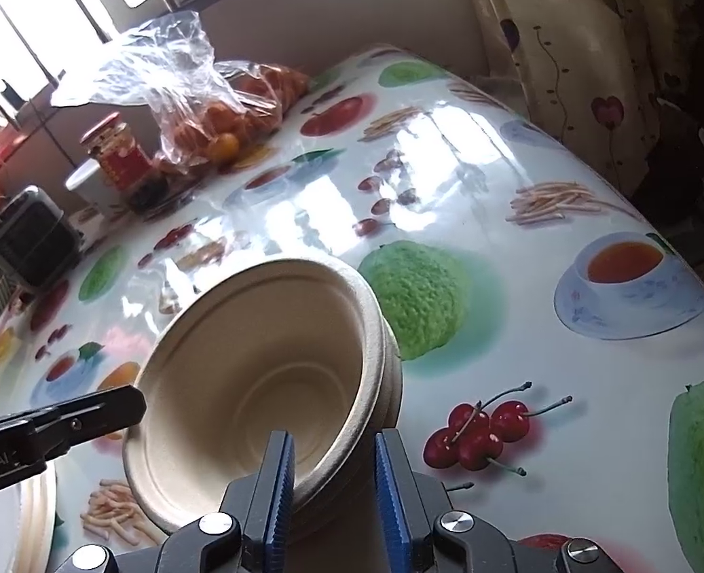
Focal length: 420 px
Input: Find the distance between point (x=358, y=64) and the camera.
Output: It's 56.5 cm away.
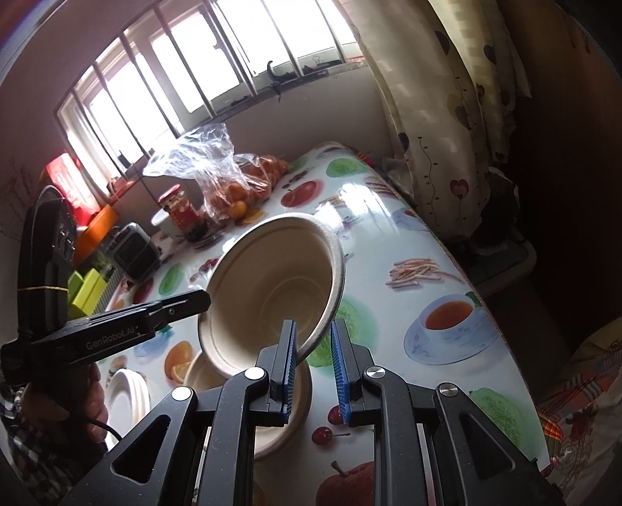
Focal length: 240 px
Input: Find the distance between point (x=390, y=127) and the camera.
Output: It's 59.8 cm away.
